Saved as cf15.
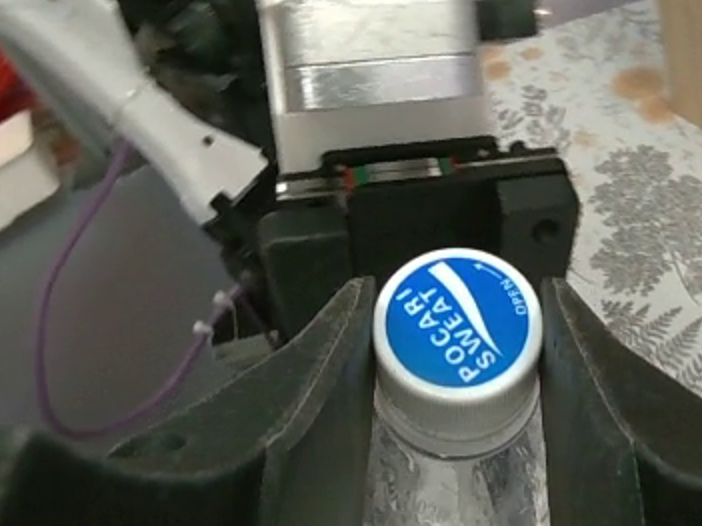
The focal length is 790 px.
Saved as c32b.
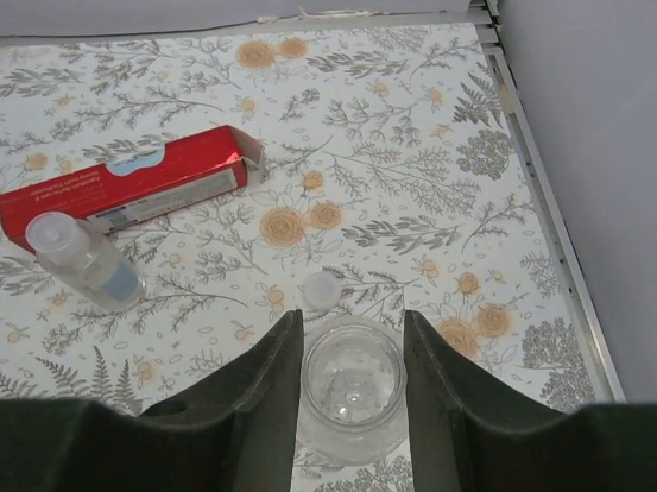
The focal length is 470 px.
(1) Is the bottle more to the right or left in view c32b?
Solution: left
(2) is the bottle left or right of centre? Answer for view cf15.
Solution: right
